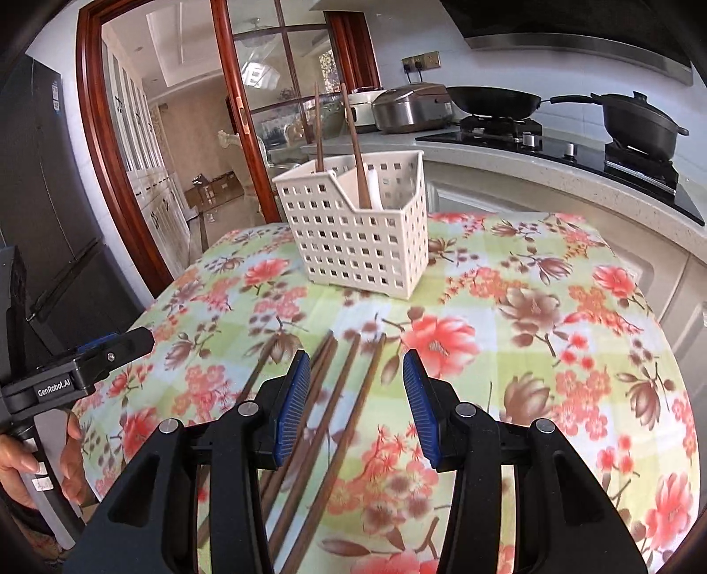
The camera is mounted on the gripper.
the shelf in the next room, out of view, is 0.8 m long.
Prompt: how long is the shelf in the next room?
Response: 0.8 m

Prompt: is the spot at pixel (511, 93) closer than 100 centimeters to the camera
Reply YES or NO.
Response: YES.

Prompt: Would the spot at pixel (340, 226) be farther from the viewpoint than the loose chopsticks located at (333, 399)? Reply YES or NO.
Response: YES.

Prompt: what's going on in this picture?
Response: a gripper is reaching over a table with a floral cloth, where some brown chopsticks lie in front of a white basket holding a couple more.

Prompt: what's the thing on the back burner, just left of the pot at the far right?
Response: a black frying pan

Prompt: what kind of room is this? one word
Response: kitchen

